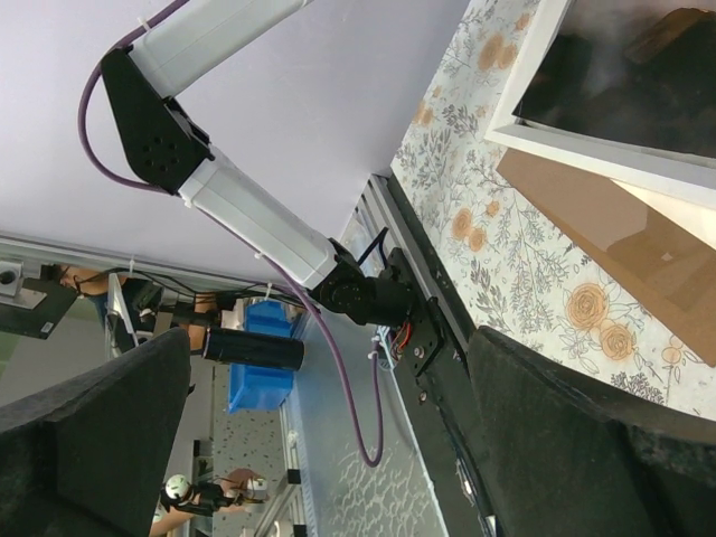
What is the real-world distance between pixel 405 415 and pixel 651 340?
0.335 m

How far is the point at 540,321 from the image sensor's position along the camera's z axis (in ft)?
1.488

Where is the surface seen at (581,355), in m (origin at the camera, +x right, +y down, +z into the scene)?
(0.184, 0.072, 0.408)

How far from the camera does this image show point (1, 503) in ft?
0.201

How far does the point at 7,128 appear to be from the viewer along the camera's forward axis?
0.705 m

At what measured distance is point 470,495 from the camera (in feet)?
1.588

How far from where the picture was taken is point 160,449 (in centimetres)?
11.7

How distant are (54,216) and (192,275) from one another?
264 millimetres

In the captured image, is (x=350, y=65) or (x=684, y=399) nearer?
(x=684, y=399)

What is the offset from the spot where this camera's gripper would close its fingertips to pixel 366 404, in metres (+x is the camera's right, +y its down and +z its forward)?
(0.021, 0.185, 0.579)

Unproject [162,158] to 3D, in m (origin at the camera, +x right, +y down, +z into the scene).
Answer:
(-0.185, -0.104, 0.449)

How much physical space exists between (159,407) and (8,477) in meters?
0.055

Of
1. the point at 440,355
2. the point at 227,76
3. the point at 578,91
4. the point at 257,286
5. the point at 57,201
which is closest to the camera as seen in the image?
the point at 578,91

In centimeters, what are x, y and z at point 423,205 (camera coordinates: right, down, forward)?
(9.2, -9.0, 69.7)

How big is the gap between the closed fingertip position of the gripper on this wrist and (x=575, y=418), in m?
0.079

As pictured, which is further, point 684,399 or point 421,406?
point 421,406

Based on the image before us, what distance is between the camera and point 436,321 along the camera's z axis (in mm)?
600

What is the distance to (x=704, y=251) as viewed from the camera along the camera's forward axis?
1.099 ft

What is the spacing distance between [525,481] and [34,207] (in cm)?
91.9

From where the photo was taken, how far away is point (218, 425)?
239.9 cm

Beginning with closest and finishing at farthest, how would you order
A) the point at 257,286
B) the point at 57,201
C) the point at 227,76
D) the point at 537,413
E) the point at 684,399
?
the point at 537,413 → the point at 684,399 → the point at 227,76 → the point at 57,201 → the point at 257,286

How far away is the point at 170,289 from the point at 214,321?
0.144 meters

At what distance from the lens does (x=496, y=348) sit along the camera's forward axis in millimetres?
126

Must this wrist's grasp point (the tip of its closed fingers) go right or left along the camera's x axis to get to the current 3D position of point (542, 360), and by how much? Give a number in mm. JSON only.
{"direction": "right", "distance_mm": 50}

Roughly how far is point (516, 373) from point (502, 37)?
589 millimetres

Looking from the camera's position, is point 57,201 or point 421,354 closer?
point 421,354

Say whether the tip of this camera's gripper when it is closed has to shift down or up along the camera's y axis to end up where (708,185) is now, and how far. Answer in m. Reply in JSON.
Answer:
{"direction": "up", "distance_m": 0.077}
